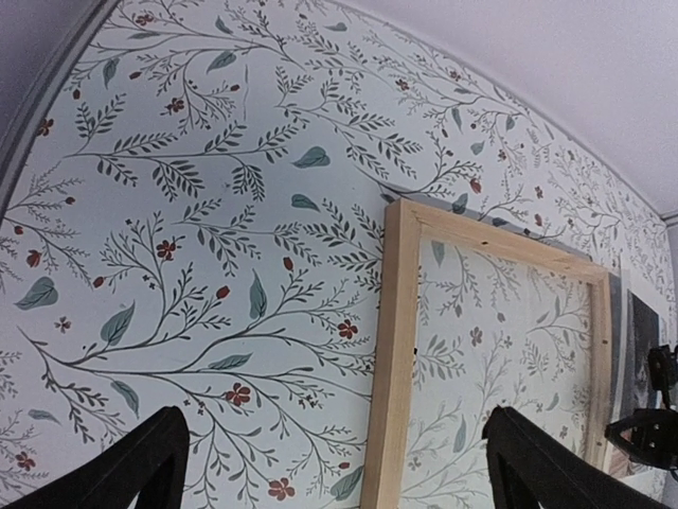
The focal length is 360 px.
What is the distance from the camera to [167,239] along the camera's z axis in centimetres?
22.3

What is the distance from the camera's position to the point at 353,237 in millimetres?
277

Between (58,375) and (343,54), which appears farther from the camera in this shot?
(343,54)

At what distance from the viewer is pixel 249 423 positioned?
0.706ft

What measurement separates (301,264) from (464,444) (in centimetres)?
21.3

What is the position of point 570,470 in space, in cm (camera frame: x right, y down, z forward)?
(5.0, 4.7, 5.5)

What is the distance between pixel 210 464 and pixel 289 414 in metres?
0.07

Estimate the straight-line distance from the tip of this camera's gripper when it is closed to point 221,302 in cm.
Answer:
15.5

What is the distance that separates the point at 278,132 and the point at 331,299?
0.447 feet

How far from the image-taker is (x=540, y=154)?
41.6cm

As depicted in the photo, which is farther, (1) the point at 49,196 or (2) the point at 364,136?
(2) the point at 364,136

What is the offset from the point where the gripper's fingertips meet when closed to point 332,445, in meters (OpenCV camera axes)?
(-0.003, 0.088, 0.139)

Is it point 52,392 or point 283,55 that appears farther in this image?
point 283,55

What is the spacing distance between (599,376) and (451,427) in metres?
0.23

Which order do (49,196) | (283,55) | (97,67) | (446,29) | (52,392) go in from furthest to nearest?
(446,29) → (283,55) → (97,67) → (49,196) → (52,392)

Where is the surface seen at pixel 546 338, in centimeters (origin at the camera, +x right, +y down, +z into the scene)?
(23.0, 9.8, 34.2)

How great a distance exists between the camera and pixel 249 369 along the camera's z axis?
225 millimetres

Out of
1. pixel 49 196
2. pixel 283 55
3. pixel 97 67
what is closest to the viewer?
pixel 49 196

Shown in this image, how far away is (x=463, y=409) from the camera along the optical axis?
281 mm

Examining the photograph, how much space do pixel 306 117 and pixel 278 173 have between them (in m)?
0.06

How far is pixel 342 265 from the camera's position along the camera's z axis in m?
0.27

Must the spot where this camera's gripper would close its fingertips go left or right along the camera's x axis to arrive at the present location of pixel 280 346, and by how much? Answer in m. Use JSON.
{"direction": "left", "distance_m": 0.038}

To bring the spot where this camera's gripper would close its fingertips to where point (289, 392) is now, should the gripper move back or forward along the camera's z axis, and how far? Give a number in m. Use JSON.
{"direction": "forward", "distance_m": 0.137}

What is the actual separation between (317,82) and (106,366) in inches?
11.07

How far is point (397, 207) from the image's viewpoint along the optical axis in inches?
10.62

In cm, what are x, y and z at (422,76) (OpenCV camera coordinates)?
(9.5, -18.9, 35.7)

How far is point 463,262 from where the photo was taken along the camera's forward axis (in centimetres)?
31.5
